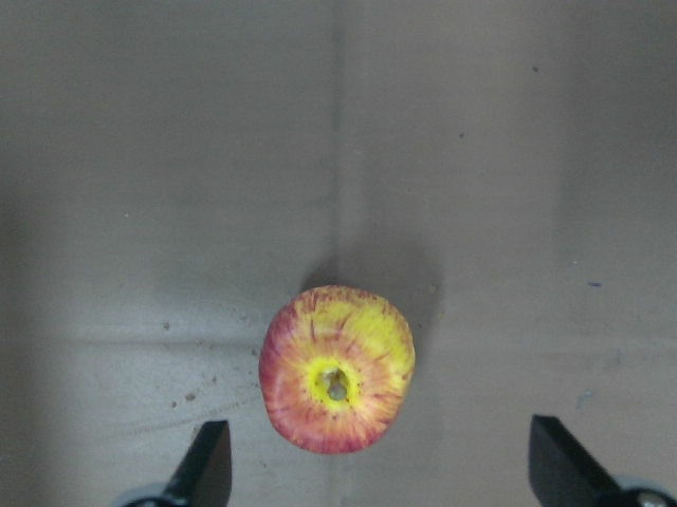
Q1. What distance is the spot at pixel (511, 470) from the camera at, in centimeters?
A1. Around 25.7 centimeters.

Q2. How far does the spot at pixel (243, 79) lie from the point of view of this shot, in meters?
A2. Close to 0.236 meters.

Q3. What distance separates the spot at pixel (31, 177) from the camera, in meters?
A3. About 0.242 meters.

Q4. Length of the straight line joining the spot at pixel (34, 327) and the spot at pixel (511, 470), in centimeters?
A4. Best guess: 25.9 centimeters.

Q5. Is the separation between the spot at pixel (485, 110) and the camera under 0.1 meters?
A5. No

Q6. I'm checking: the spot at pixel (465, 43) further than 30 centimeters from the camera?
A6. No

